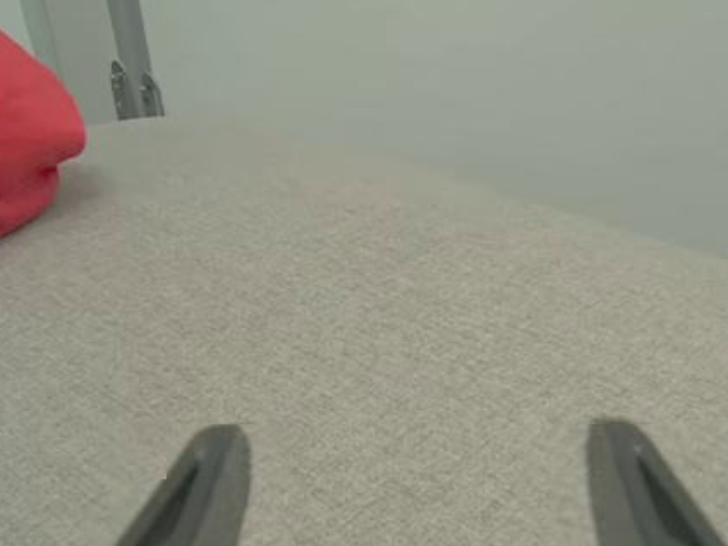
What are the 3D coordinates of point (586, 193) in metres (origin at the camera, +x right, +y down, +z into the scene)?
(0.193, -0.068, 0.739)

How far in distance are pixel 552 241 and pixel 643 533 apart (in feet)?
1.018

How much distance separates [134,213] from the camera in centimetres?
42.1

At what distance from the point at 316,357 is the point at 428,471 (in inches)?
2.77

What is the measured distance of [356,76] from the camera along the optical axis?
87.8 centimetres

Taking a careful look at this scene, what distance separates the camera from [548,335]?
302mm

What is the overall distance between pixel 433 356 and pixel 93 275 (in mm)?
156

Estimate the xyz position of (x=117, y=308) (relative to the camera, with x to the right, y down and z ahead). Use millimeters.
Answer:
(-96, 14, 333)

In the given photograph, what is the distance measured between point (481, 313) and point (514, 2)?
0.476 m

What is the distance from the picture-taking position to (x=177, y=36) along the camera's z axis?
1061mm

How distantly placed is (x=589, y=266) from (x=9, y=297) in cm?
24.1

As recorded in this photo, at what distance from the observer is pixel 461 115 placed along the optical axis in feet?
2.637

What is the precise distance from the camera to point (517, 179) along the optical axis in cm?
78.3

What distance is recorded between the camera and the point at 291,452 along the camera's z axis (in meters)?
0.248

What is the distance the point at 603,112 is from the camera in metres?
0.701

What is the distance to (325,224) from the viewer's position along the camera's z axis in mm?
400

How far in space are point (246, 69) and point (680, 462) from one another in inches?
33.10

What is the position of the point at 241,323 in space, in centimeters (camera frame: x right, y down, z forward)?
(-4.6, 1.9, 31.6)
